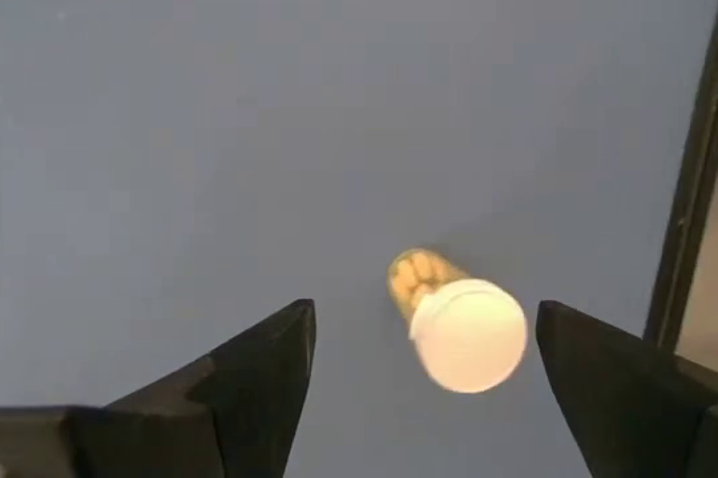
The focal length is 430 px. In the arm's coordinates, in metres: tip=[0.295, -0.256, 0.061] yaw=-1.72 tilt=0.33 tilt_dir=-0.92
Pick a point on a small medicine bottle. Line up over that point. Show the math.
Small medicine bottle: at (459, 331)
Where the gripper would land: (429, 318)
Offset right in the image ≈ 0.006 m
Offset up in the image ≈ -0.002 m
Image right, in the arm's axes = (cos(yaw), sin(yaw)) = (cos(-1.72), sin(-1.72)) = (-0.149, -0.989)
Image up, in the arm's axes = (-sin(yaw), cos(yaw)) = (0.989, -0.149)
Move = offset right * image right + offset up * image up = 0.006 * (-0.149, -0.989) + (-0.002) * (0.989, -0.149) = (-0.003, -0.006) m
New position = tip + move = (0.295, -0.256) + (-0.003, -0.006) = (0.292, -0.262) m
Length of the move = sqrt((-0.003)^2 + (-0.006)^2) = 0.007 m
Lined up before moving (within 0.02 m)? 0.007 < 0.02, so yes
